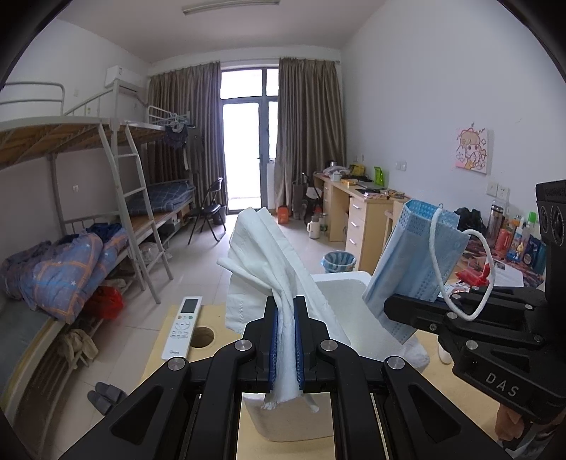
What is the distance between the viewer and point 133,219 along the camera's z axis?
80.04 inches

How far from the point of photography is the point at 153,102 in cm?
258.0

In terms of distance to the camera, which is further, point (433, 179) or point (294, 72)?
point (294, 72)

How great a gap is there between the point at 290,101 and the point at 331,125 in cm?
76.2

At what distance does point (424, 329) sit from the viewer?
10.4cm

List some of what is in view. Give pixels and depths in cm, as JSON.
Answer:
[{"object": "remote control", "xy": [182, 327], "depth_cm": 37.5}, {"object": "white tissue", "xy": [272, 269], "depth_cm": 12.2}, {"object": "white foam box", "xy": [348, 311], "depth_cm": 29.8}]

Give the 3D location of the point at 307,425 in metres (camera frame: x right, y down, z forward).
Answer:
(0.025, 0.192, 0.174)

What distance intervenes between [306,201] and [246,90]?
2.170m

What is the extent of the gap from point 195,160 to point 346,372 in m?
3.464

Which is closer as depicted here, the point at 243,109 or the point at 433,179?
the point at 433,179

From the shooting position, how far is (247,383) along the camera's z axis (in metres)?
0.067

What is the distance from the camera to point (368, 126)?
2.340 meters

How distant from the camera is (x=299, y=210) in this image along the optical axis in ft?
10.690

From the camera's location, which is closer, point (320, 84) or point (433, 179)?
point (433, 179)

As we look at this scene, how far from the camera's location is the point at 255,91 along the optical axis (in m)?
2.931

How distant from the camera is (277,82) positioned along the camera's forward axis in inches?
113.40

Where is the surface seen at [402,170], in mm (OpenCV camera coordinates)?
(1140, -733, 1806)

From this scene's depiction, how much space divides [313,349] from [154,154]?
3.985m
